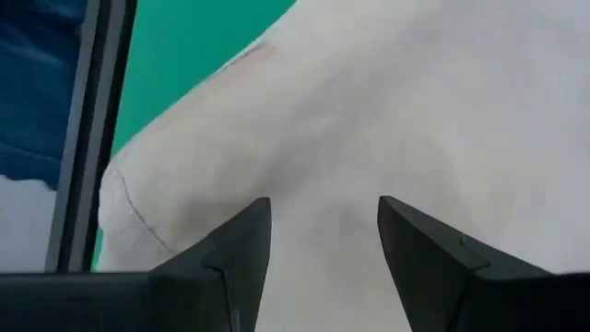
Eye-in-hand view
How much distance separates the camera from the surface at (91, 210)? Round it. 16 cm
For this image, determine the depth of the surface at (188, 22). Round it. 16 cm
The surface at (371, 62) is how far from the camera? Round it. 15 cm
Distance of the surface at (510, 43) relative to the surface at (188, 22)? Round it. 17 cm
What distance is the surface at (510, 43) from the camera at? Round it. 16 cm
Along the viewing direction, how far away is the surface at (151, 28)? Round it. 16 cm
